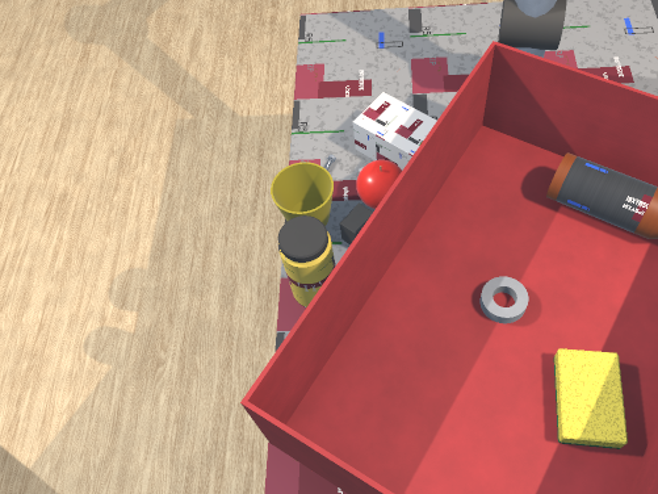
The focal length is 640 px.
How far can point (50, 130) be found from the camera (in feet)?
6.833

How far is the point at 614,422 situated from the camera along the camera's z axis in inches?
29.34

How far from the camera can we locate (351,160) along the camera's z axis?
1.024m

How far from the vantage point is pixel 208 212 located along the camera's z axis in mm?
1852

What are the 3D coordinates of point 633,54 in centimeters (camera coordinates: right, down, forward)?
(51.8, -32.7, 108.0)

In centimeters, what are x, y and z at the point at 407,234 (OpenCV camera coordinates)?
(11.5, -1.8, 92.5)

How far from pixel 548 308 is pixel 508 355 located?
0.294 ft

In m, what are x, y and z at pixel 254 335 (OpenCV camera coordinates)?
(-0.193, 0.228, 1.636)

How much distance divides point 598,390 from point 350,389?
12.01 inches

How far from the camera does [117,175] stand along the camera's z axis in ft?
6.422

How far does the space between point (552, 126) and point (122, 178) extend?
139.0 cm

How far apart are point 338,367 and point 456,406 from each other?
0.161 m

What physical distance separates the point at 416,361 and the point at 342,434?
0.445ft

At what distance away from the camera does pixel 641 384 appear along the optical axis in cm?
79.3

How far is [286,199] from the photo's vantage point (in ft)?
3.158

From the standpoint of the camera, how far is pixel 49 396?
1.608 metres

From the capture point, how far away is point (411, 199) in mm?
863
